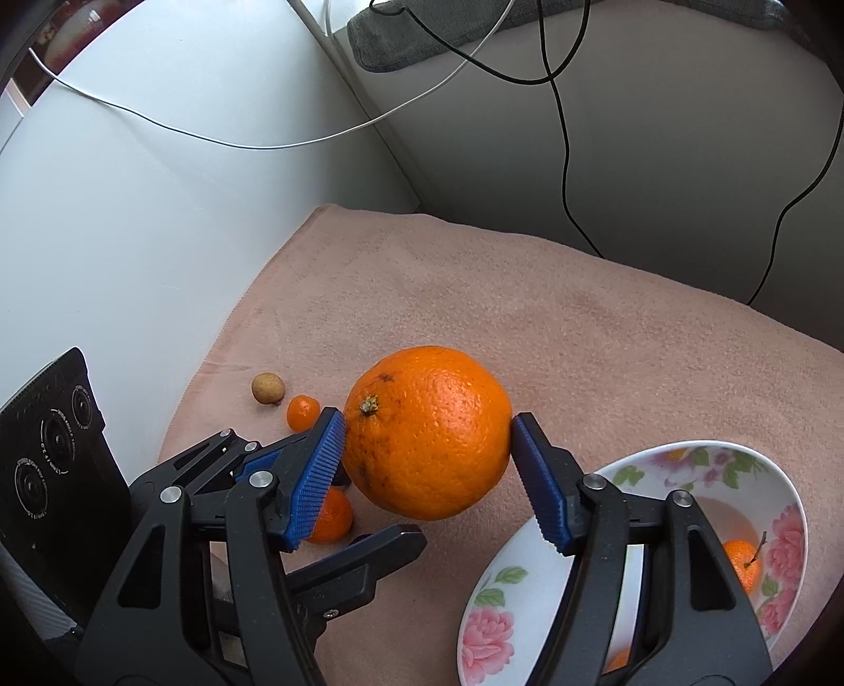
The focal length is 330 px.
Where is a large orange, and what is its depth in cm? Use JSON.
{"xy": [426, 415], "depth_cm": 10.4}
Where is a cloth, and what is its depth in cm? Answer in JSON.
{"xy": [625, 360], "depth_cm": 15.6}
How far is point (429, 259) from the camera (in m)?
0.253
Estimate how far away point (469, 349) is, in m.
0.201
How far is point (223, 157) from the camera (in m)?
0.263
